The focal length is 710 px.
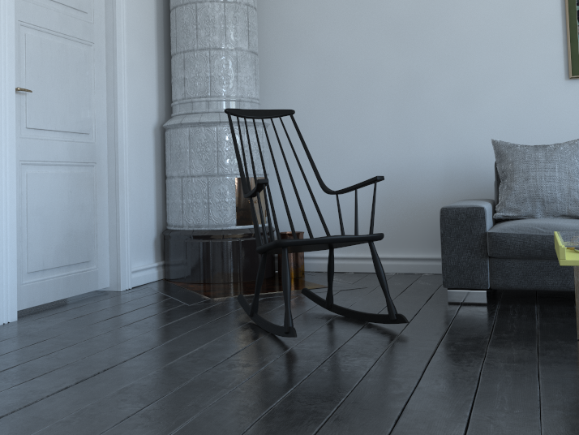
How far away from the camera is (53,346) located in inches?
113

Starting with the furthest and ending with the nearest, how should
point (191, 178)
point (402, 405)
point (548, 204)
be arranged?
1. point (191, 178)
2. point (548, 204)
3. point (402, 405)

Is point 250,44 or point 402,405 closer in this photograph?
point 402,405

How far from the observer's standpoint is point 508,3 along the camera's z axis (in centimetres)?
453

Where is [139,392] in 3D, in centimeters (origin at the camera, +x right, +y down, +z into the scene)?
(-46, 53, 222)

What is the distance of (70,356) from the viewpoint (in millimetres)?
2687

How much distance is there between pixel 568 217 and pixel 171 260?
7.89 feet

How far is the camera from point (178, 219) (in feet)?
15.2

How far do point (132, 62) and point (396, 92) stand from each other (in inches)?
69.6

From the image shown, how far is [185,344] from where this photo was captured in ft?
9.37

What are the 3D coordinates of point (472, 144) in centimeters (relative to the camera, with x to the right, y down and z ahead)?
(119, -48, 466)

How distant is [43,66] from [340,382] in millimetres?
2433

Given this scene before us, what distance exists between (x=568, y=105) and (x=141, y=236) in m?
2.81

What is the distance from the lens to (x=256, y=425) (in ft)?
6.24

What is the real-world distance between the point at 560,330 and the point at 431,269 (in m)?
1.82

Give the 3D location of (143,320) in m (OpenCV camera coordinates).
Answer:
(-0.69, 0.48, 3.38)

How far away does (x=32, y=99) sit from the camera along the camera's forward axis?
143 inches

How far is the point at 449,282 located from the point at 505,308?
29 centimetres

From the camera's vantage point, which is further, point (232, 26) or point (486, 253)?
point (232, 26)

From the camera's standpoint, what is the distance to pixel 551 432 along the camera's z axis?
182cm

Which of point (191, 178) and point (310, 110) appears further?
point (310, 110)

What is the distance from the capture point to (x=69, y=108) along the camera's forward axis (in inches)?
155

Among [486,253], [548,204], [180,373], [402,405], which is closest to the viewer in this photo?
[402,405]
